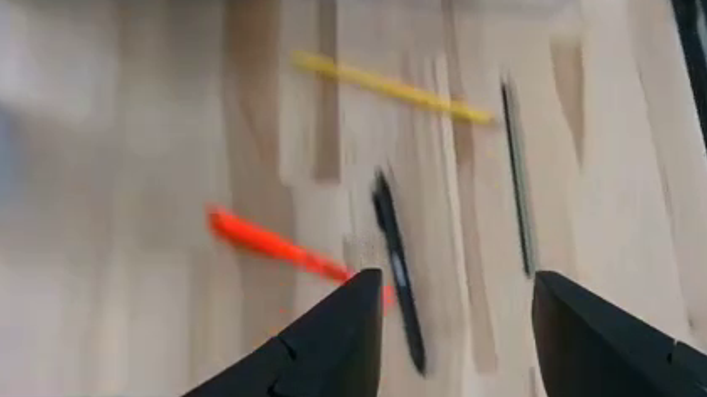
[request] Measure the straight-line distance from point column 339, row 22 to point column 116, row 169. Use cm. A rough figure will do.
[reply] About 20 centimeters
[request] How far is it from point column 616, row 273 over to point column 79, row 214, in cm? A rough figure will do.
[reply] About 39 centimeters
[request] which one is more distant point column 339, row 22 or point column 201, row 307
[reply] Point column 339, row 22
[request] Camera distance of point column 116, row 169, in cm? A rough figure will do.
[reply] About 40 centimeters
